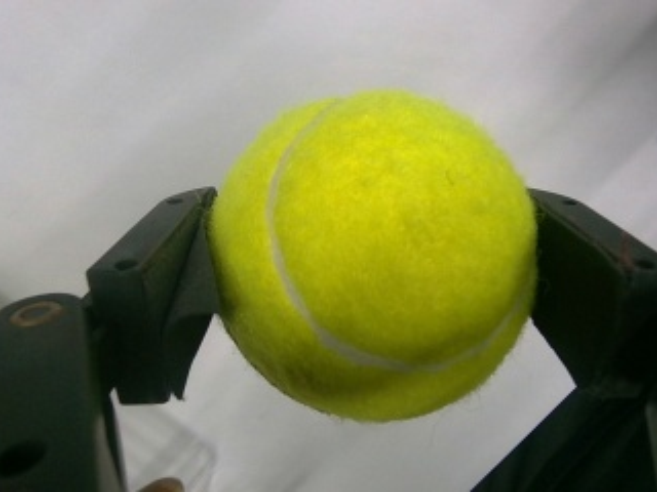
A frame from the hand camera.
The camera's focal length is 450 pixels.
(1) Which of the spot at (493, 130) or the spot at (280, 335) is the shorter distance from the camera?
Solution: the spot at (280, 335)
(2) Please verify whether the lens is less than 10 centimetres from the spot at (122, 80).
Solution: nope
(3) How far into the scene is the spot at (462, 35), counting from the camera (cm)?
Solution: 19.5 centimetres
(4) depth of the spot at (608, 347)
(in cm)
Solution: 7.6 centimetres
